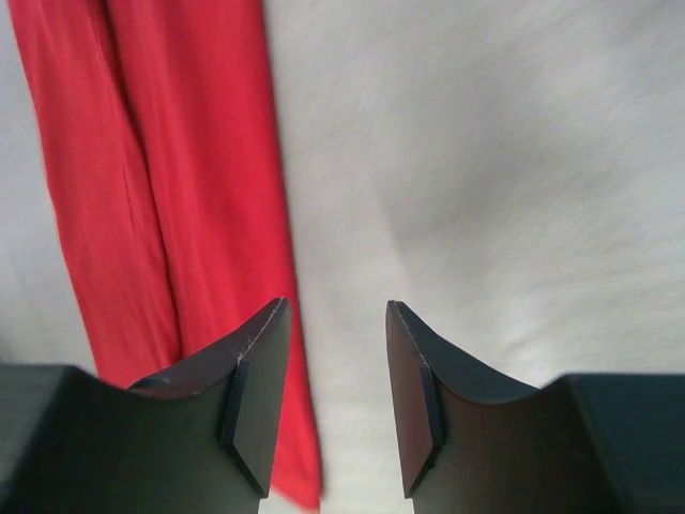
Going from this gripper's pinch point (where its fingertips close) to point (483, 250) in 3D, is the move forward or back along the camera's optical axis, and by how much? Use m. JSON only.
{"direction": "forward", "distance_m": 0.051}

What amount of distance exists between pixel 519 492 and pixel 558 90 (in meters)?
0.169

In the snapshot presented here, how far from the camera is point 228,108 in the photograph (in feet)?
0.806

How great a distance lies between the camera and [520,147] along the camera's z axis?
0.181 metres

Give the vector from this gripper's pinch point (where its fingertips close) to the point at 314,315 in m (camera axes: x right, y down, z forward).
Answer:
(-0.016, 0.019, 0.114)

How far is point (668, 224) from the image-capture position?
0.534ft

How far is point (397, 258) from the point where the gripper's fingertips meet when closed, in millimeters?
83

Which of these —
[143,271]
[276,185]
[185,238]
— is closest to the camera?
[276,185]

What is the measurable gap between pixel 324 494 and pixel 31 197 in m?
0.377

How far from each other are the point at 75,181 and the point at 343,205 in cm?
24.2

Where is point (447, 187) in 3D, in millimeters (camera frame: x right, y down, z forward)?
(50, -33, 202)

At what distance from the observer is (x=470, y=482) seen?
0.060 metres

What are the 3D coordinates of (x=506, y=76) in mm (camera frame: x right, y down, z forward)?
(69, -76, 177)

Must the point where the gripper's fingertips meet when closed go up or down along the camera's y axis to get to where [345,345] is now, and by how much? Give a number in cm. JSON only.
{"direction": "down", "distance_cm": 3.6}

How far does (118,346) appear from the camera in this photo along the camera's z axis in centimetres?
37.8

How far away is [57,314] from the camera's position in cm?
43.1

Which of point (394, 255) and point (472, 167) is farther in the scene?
point (394, 255)

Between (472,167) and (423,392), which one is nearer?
(423,392)

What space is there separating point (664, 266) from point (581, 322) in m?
0.040

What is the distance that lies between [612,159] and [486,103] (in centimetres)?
5.6

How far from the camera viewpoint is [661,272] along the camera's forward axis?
0.168 m

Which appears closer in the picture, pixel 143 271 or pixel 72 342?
pixel 143 271

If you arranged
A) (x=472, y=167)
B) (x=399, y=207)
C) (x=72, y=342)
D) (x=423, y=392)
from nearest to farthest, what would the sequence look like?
(x=423, y=392), (x=472, y=167), (x=399, y=207), (x=72, y=342)

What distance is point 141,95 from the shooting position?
0.912 feet

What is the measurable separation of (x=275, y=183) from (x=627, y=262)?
180 millimetres

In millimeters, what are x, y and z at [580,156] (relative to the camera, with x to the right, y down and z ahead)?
(97, -41, 171)

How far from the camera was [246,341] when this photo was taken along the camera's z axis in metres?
0.099
